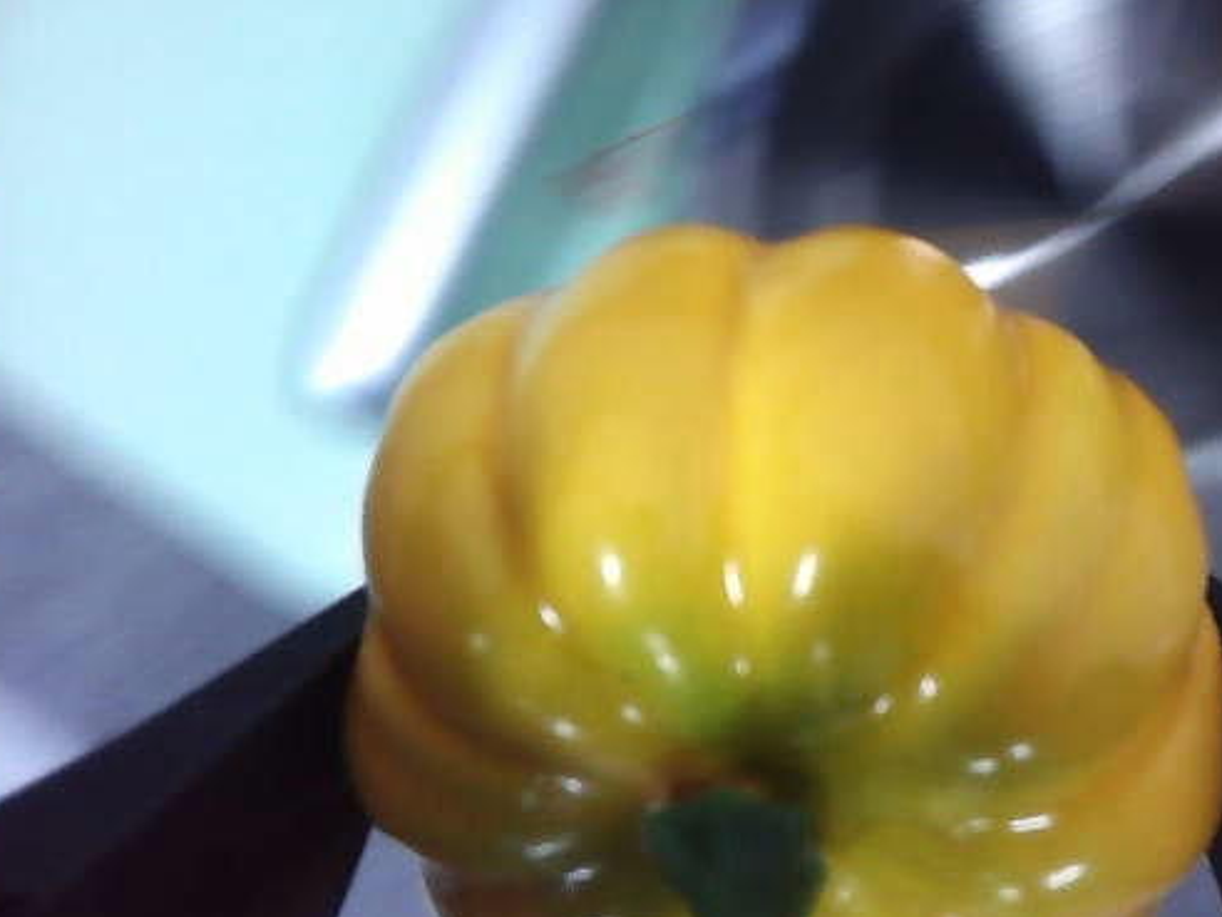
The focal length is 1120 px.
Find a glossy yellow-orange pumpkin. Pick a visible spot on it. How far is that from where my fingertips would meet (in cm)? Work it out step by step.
Where the fingertips would meet: at (789, 600), depth ≈ 12.3 cm
Glossy yellow-orange pumpkin: at (791, 520), depth ≈ 7.3 cm
Ahead = object depth - fingertip depth = 7.3 - 12.3 = -5.0 cm
Right of the fingertips ≈ 0.0 cm
Down from the fingertips ≈ -1.7 cm
Distance = √(ahead² + right² + down²) = √((-5.0)² + 0.0² + (-1.7)²) = 5.3 cm
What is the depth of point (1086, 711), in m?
0.077
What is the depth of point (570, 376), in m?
0.082
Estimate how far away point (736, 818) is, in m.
0.072
